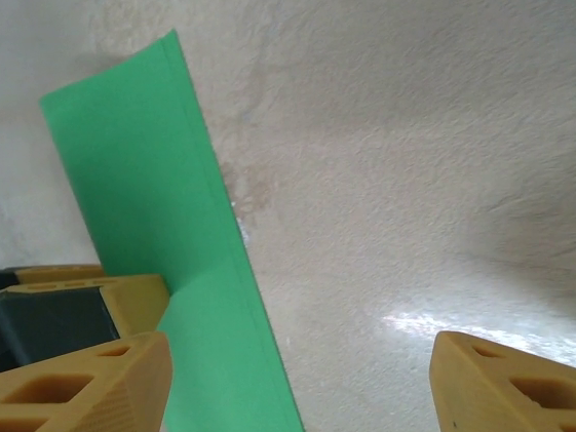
To bring the jaws onto the green sheet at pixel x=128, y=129 vertically in the wrist view, the gripper should travel 2 centimeters up.
To line up with the green sheet, the gripper must shift left.
The approach depth from the fingertips to the green sheet is about 12 centimeters.
